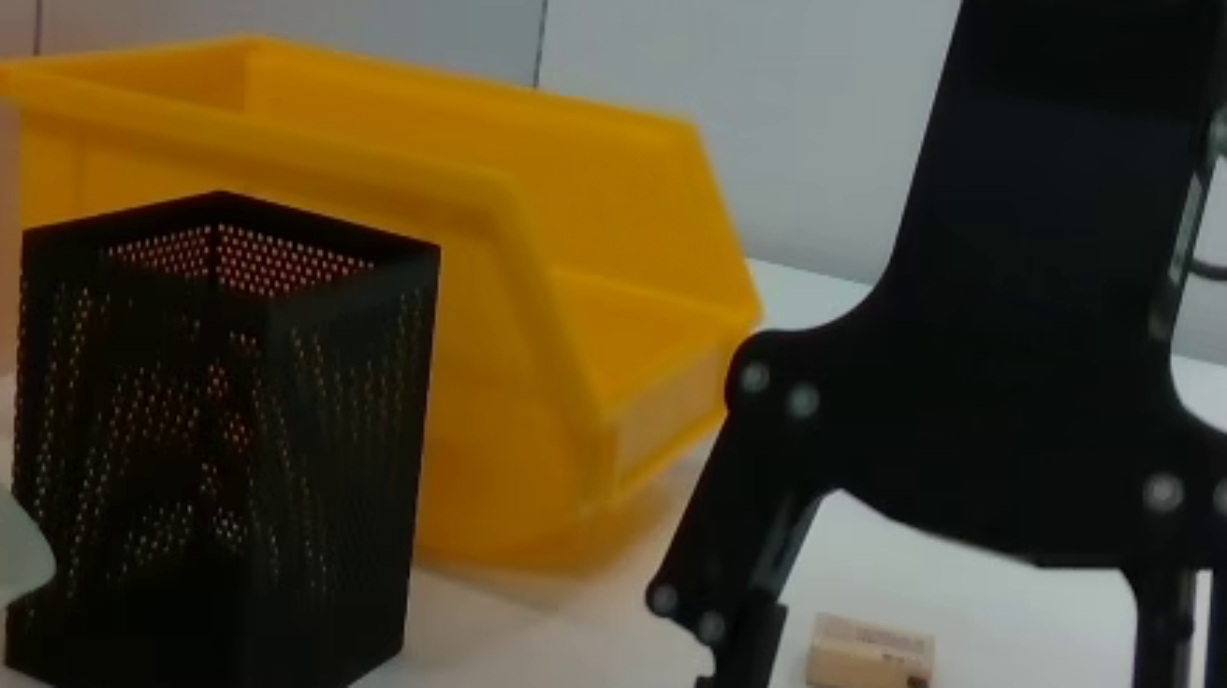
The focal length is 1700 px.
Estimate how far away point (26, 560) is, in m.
0.362
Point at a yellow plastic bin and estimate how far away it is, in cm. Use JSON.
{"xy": [599, 301], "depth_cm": 59.1}
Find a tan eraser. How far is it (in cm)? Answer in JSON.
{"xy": [854, 658], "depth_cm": 45.2}
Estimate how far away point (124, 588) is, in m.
0.395
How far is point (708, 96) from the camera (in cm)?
92.9
